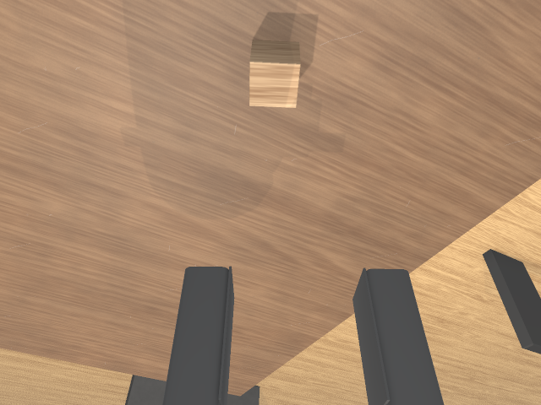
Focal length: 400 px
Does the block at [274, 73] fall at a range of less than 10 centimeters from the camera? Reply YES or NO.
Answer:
NO
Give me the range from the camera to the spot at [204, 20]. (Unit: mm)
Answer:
229 millimeters
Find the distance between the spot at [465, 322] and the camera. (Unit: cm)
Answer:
197 centimeters
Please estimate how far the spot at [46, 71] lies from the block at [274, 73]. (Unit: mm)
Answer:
147 millimeters
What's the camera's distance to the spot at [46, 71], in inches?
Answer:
10 inches
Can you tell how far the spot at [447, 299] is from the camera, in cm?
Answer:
182 centimeters
